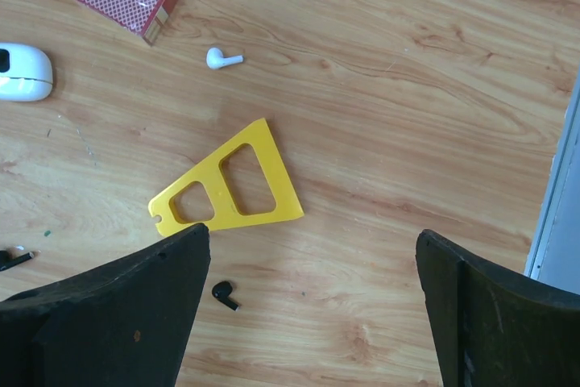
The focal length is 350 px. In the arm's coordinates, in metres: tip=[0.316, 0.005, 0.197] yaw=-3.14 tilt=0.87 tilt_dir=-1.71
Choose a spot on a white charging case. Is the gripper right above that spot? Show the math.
White charging case: pixel (19, 64)
Where the gripper would land: (292, 208)
Error right in the image ≈ -0.217 m
Error up in the image ≈ 0.118 m
Image right, in the arm's axes = (cos(yaw), sin(yaw)) = (cos(-3.14), sin(-3.14)) = (-1.000, -0.002)
Image up, in the arm's axes = (-sin(yaw), cos(yaw)) = (0.002, -1.000)
Move = error right · image right + error up · image up = -0.217 · (-1.000, -0.002) + 0.118 · (0.002, -1.000) = (0.217, -0.118) m
New position = tip + move = (0.316, 0.005) + (0.217, -0.118) = (0.533, -0.113) m
Length of the move = √(0.217² + (-0.118)²) = 0.247 m
Lined up (within 0.02 m)? 0.247 ≥ 0.02, so no
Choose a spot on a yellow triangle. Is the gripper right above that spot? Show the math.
Yellow triangle: pixel (205, 173)
Where the gripper would land: (292, 208)
Error right in the image ≈ -0.076 m
Error up in the image ≈ 0.032 m
Image right, in the arm's axes = (cos(yaw), sin(yaw)) = (cos(-3.14), sin(-3.14)) = (-1.000, -0.002)
Image up, in the arm's axes = (-sin(yaw), cos(yaw)) = (0.002, -1.000)
Move = error right · image right + error up · image up = -0.076 · (-1.000, -0.002) + 0.032 · (0.002, -1.000) = (0.076, -0.032) m
New position = tip + move = (0.316, 0.005) + (0.076, -0.032) = (0.392, -0.027) m
Length of the move = √(0.076² + (-0.032)²) = 0.082 m
Lined up (within 0.02 m)? 0.082 ≥ 0.02, so no
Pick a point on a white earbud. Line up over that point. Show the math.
White earbud: pixel (217, 62)
Where the gripper would land: (292, 208)
Error right in the image ≈ -0.066 m
Error up in the image ≈ 0.131 m
Image right, in the arm's axes = (cos(yaw), sin(yaw)) = (cos(-3.14), sin(-3.14)) = (-1.000, -0.002)
Image up, in the arm's axes = (-sin(yaw), cos(yaw)) = (0.002, -1.000)
Move = error right · image right + error up · image up = -0.066 · (-1.000, -0.002) + 0.131 · (0.002, -1.000) = (0.066, -0.131) m
New position = tip + move = (0.316, 0.005) + (0.066, -0.131) = (0.382, -0.126) m
Length of the move = √(0.066² + (-0.131)²) = 0.147 m
Lined up before the move (within 0.02 m)? 0.147 ≥ 0.02, so no
